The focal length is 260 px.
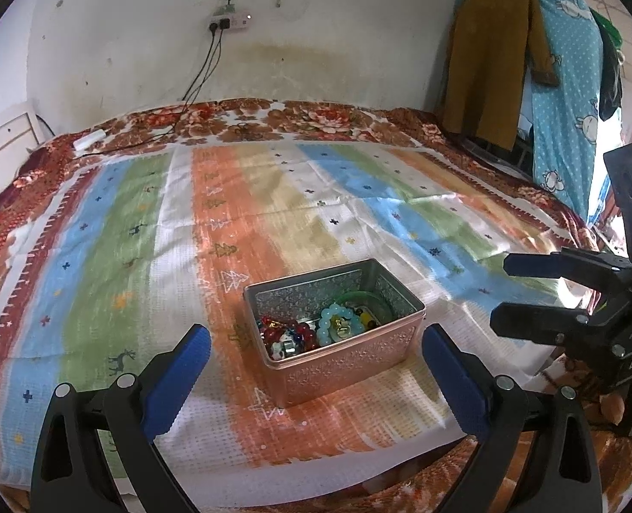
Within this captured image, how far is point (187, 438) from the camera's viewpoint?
157mm

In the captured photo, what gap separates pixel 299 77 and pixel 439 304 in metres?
1.119

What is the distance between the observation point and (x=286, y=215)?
1.470 ft

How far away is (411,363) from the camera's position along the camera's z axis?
23.8 centimetres

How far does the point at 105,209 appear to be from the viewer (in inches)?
15.77

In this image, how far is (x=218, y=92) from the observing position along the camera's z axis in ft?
2.955

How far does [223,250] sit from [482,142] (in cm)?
131.6

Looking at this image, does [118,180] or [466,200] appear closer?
[118,180]

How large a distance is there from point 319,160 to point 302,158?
0.049 meters

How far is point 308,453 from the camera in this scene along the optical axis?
0.165m

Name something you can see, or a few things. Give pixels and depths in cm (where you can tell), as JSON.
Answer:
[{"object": "green bangle", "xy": [365, 300]}, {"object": "striped cloth", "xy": [110, 250], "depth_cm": 31.8}, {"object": "bed", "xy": [320, 115], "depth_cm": 99.5}, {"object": "pale blue bead bracelet", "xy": [333, 321]}]

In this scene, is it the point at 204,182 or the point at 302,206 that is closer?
the point at 302,206

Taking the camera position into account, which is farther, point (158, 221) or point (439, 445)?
point (158, 221)

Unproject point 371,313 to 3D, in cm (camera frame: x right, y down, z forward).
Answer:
(6.4, 6.5, 29.3)

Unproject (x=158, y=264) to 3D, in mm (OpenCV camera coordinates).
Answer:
(-214, 12, 313)

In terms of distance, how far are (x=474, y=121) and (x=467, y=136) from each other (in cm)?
9.4

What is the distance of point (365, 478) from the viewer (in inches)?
4.51

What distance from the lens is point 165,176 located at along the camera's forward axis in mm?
521
